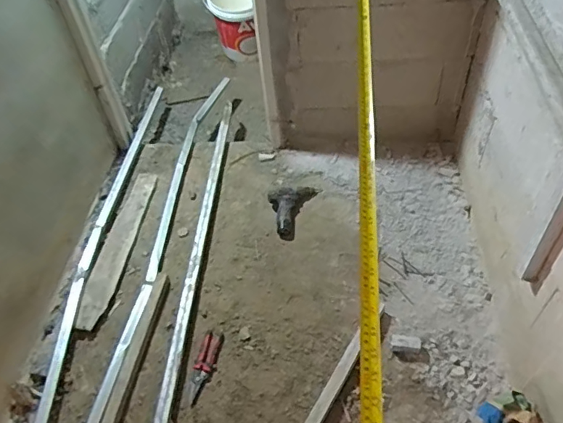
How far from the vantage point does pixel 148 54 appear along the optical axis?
8.002 ft

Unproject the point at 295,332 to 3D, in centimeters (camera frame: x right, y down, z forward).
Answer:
(4.4, 38.0, 149.8)

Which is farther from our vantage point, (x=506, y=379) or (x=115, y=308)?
(x=115, y=308)

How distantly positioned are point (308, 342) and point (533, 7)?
1.110 meters

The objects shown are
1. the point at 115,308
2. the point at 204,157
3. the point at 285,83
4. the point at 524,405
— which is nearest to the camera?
the point at 524,405

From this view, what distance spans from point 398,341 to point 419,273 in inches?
11.01

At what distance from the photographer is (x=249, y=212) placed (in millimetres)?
1856

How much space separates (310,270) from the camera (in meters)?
1.645

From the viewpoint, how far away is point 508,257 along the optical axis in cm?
136.6

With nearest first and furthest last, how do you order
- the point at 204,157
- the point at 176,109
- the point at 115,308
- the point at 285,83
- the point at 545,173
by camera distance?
the point at 545,173, the point at 115,308, the point at 285,83, the point at 204,157, the point at 176,109

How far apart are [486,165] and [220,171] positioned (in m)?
1.023

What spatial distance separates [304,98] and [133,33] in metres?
0.981

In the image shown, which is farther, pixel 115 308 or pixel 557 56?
pixel 115 308

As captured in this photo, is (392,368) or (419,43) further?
(419,43)

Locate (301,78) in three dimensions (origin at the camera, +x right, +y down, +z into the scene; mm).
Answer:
(76, -502, 1808)

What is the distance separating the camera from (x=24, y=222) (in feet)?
4.982

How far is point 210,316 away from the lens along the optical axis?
154.3 centimetres

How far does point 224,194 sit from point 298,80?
531 mm

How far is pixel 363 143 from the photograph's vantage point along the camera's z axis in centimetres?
70.9

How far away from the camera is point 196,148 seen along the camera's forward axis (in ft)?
6.884

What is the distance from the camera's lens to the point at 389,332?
1434 millimetres

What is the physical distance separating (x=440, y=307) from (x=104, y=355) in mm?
1064

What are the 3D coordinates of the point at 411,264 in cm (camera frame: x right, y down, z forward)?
(44.3, 18.0, 162.3)
